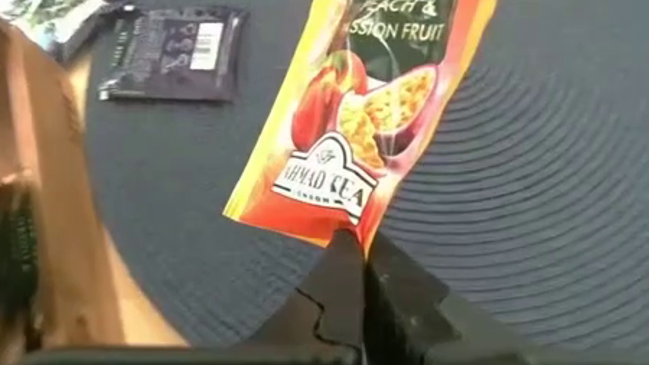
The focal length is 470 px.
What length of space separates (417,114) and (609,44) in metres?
0.192

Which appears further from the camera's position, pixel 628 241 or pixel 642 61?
pixel 642 61

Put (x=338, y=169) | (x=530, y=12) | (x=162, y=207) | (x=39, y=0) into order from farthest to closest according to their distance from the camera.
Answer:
(x=39, y=0), (x=530, y=12), (x=162, y=207), (x=338, y=169)

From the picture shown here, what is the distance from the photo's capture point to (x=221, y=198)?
0.226 meters

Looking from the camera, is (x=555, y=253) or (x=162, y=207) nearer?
(x=555, y=253)

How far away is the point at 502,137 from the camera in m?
0.230

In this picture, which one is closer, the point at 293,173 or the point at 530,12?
the point at 293,173

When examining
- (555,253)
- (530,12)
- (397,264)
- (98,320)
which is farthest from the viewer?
(530,12)

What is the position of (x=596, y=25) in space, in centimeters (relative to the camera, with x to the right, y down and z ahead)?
(14.5, -8.4, 25.3)

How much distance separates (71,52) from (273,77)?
0.396 feet

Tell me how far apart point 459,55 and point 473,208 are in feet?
0.387

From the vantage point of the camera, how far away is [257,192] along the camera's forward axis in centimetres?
13.4

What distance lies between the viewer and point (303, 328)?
64 millimetres

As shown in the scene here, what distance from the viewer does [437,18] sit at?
0.382 ft

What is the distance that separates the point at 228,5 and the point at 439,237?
18.0cm

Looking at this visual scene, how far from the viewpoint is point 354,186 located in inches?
4.61

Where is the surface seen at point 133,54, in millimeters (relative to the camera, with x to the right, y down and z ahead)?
(-108, -73, 262)

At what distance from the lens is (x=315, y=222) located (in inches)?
4.76

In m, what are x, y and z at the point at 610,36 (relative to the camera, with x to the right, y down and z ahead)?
(0.150, -0.076, 0.250)

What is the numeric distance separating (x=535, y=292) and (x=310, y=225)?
0.413ft

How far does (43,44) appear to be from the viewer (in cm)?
26.5

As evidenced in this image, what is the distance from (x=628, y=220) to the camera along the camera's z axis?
209 millimetres
